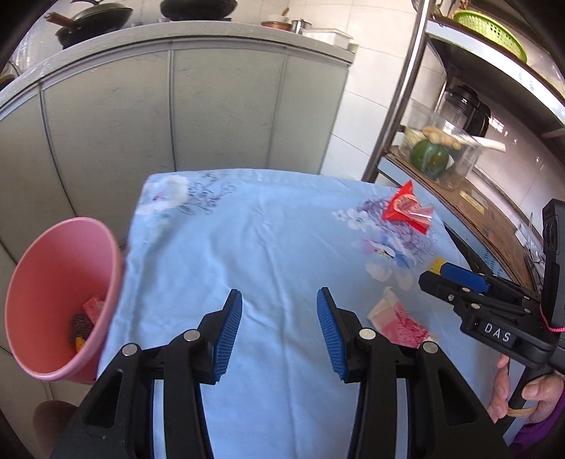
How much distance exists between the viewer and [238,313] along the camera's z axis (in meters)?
0.11

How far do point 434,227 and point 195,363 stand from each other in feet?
1.37

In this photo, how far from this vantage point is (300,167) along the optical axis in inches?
41.46

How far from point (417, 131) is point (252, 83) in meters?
0.53

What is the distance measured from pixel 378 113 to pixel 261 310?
3.086 ft

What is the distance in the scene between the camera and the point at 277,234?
262mm

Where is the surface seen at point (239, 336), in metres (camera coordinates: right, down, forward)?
(-0.036, 0.084, 0.174)

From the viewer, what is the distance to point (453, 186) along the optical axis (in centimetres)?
40.0

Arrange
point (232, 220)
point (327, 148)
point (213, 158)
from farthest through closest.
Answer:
point (327, 148) > point (213, 158) > point (232, 220)

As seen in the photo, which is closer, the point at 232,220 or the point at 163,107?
the point at 232,220

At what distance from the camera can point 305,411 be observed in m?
0.14

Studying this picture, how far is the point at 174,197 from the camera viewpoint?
262 mm

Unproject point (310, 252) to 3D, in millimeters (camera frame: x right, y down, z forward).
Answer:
(35, 15, 253)

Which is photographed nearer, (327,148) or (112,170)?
(112,170)

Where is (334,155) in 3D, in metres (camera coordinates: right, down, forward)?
(0.282, -0.439, 1.049)

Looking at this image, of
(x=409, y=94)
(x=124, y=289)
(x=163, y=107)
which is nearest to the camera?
(x=124, y=289)

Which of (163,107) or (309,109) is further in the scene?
(309,109)

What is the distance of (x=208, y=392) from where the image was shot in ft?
0.44

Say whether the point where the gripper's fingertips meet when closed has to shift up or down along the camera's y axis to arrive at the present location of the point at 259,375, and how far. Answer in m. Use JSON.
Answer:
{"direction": "down", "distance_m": 0.076}

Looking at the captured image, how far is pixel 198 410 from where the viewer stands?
4.3cm

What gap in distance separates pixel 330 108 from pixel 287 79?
312 millimetres

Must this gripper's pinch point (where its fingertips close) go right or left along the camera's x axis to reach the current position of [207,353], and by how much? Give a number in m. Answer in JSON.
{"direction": "left", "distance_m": 0.027}

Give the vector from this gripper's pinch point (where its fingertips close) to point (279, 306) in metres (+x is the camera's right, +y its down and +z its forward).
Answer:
(-0.001, 0.029, 0.070)

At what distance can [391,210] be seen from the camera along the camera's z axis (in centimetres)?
30.7

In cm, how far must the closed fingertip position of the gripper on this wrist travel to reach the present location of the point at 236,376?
8.6

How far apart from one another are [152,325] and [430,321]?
11.97 inches

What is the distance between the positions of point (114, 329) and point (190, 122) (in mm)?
631
